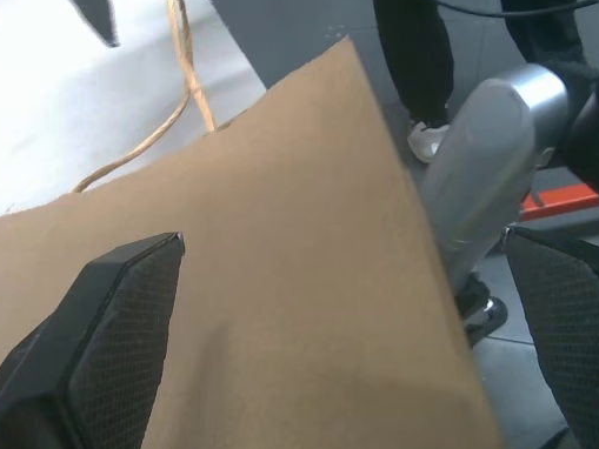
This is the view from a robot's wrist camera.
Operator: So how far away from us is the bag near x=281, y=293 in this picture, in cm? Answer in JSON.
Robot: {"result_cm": 12.3}
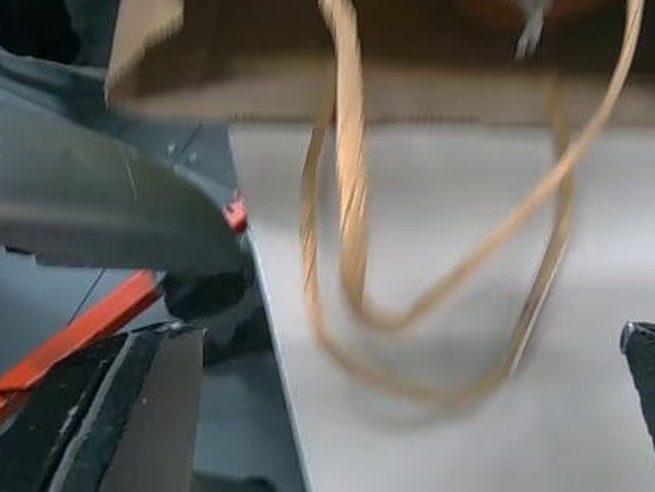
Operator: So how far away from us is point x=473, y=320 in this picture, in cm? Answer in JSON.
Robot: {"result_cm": 17.0}
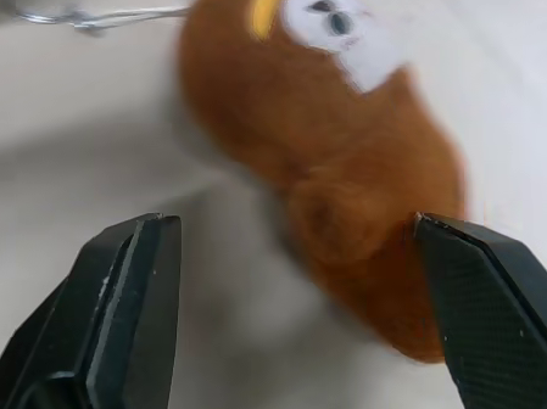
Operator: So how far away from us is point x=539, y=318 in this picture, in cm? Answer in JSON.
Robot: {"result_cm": 6.6}
